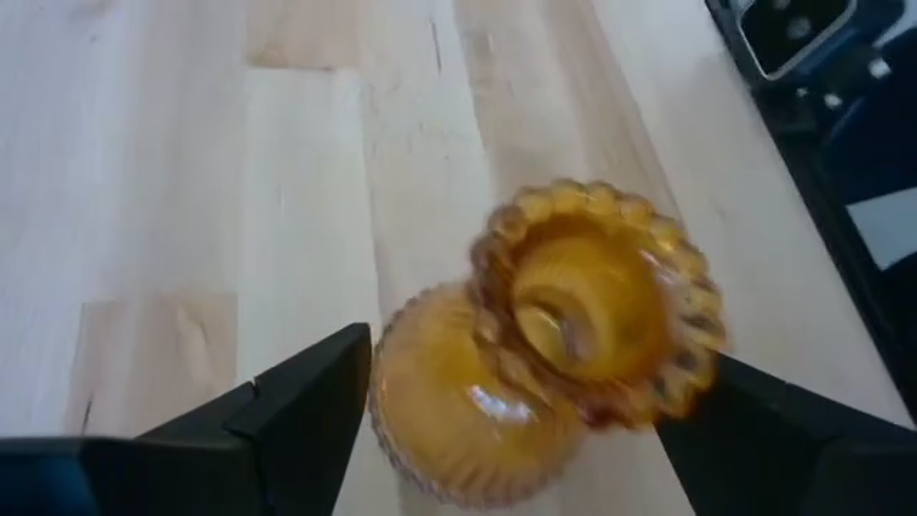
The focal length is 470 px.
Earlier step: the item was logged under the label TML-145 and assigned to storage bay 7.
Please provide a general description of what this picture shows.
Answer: The picture shows an amber, glass-like object with scalloped edges between two dark gripper fingers, above a light wooden surface with dark items at the right edge.
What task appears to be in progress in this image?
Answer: The gripper appears to be picking up or placing an amber, glass-like object on a wooden surface.
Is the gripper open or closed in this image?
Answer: The gripper is open, with its fingers spread apart.
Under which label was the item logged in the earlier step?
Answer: The item was logged under the label TML-145.
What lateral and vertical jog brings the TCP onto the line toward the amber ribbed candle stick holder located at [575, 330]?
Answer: For the TCP to aim directly at the amber ribbed candle stick holder located at [575, 330], the required in-plane correction is 0.8 cm to the right and 2.0 cm up.
